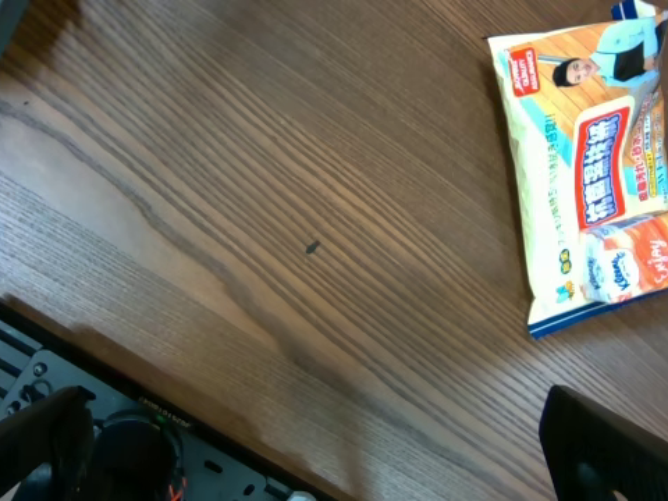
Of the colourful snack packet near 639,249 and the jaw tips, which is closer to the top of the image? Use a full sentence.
The colourful snack packet near 639,249 is closer to the top edge than the jaw tips.

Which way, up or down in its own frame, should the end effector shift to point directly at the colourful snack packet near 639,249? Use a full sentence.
For pointing at the colourful snack packet near 639,249, the required vertical shift in the gripper's frame is down.

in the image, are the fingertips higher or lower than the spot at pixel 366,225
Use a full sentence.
The fingertips are lower in the image.

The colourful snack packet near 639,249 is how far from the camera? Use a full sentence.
The z-distance from the camera to the colourful snack packet near 639,249 is 31.5 cm.

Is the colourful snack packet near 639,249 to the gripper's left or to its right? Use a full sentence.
The lateral correction needed for the colourful snack packet near 639,249 is to the right.

